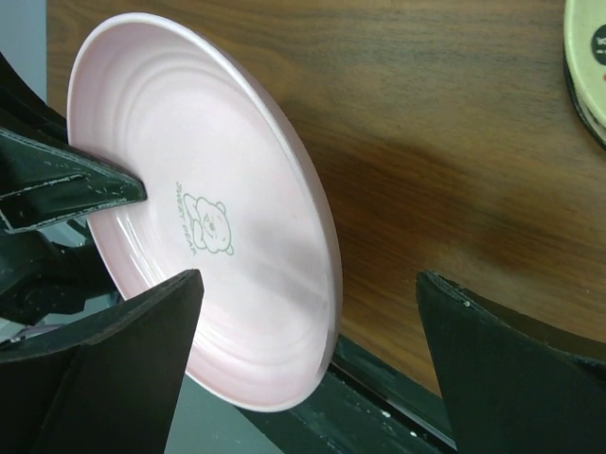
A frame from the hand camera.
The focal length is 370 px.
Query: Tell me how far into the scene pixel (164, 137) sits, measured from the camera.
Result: 19.9 centimeters
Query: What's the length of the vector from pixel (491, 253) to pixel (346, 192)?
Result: 10.8 centimeters
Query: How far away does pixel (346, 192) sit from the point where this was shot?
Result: 27.8 centimeters
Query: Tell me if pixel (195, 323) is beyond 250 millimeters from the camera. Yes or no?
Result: no
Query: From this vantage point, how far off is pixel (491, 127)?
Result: 21.6 centimeters
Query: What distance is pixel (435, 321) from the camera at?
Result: 12.7 centimeters
